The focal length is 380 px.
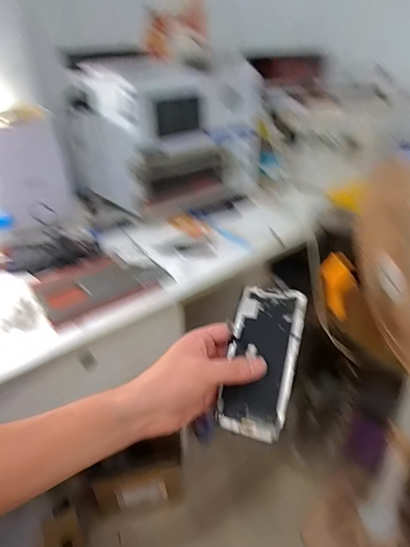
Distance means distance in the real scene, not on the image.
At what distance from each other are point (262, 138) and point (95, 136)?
0.425 meters

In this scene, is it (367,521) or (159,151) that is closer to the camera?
(159,151)

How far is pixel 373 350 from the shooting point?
83.0cm

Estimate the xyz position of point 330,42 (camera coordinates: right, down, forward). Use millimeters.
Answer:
(353, -649, 1071)

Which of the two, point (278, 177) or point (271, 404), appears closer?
point (271, 404)

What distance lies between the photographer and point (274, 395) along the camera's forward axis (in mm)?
359

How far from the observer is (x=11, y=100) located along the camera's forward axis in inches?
40.17

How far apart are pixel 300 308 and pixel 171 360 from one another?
134 millimetres

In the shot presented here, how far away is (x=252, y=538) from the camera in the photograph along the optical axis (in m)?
1.037

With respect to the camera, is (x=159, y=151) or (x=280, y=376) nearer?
(x=280, y=376)

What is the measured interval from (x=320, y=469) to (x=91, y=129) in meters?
1.087

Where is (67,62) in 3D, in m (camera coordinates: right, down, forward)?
(-0.338, -0.518, 0.939)

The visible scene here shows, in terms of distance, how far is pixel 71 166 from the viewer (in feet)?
3.362

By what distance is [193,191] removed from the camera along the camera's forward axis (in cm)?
95.9

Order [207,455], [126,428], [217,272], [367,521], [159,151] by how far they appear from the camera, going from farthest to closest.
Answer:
[207,455] → [367,521] → [159,151] → [217,272] → [126,428]

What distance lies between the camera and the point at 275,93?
1.112m

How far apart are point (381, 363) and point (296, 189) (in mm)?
490

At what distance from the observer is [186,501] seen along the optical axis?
1.121 metres

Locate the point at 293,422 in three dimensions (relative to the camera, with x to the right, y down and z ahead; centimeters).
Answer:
(27.6, 46.0, 119.4)

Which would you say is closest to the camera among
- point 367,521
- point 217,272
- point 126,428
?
point 126,428

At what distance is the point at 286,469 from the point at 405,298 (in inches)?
30.70

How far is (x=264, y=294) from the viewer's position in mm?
400

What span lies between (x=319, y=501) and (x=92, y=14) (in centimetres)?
134.1
